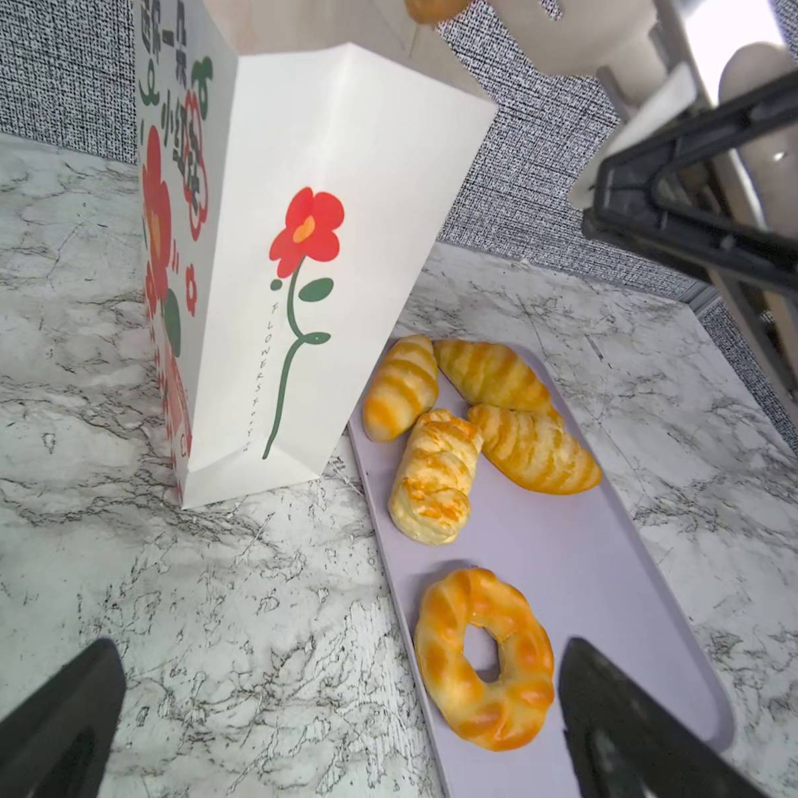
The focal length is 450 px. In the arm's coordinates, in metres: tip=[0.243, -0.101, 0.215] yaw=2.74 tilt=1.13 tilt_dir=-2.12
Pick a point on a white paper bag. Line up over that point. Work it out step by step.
White paper bag: at (301, 276)
Going straight down, the gripper lands at: (217, 728)
Error right in the picture: about -0.006 m, after correcting for the viewing angle (in raw pixels, the point is right of the landing spot)
Error up in the picture: about 0.148 m
Picture right, in the arm's axes = (cos(yaw), sin(yaw)) = (cos(2.74), sin(2.74)) = (-0.920, 0.391)
Picture up, in the arm's axes = (-sin(yaw), cos(yaw)) = (-0.391, -0.920)
Move = error right * picture right + error up * picture up = -0.006 * (-0.920, 0.391) + 0.148 * (-0.391, -0.920) = (-0.052, -0.139) m
Goal = tip + move = (0.243, -0.101) + (-0.052, -0.139) = (0.191, -0.240) m
Length of the move = sqrt((-0.052)^2 + (-0.139)^2) = 0.148 m
Already lined up (within 0.02 m)? 0.148 >= 0.02, so no
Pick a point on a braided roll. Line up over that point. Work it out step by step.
Braided roll: at (435, 476)
Going straight down, the gripper lands at: (217, 728)
Error right in the picture: about 0.139 m
Error up in the picture: about 0.151 m
Picture right, in the arm's axes = (cos(yaw), sin(yaw)) = (cos(2.74), sin(2.74)) = (-0.920, 0.391)
Picture up, in the arm's axes = (-sin(yaw), cos(yaw)) = (-0.391, -0.920)
Move = error right * picture right + error up * picture up = 0.139 * (-0.920, 0.391) + 0.151 * (-0.391, -0.920) = (-0.187, -0.085) m
Goal = tip + move = (0.243, -0.101) + (-0.187, -0.085) = (0.056, -0.186) m
Length of the move = sqrt((-0.187)^2 + (-0.085)^2) = 0.205 m
Already lined up (within 0.02 m)? 0.205 >= 0.02, so no
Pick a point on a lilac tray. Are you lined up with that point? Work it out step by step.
Lilac tray: at (597, 566)
Going straight down, the gripper lands at: (217, 728)
Error right in the picture: about 0.318 m
Error up in the picture: about 0.116 m
Picture right, in the arm's axes = (cos(yaw), sin(yaw)) = (cos(2.74), sin(2.74)) = (-0.920, 0.391)
Picture up, in the arm's axes = (-sin(yaw), cos(yaw)) = (-0.391, -0.920)
Move = error right * picture right + error up * picture up = 0.318 * (-0.920, 0.391) + 0.116 * (-0.391, -0.920) = (-0.338, 0.018) m
Goal = tip + move = (0.243, -0.101) + (-0.338, 0.018) = (-0.095, -0.083) m
Length of the move = sqrt((-0.338)^2 + 0.018^2) = 0.338 m
Lined up (within 0.02 m)? 0.338 >= 0.02, so no
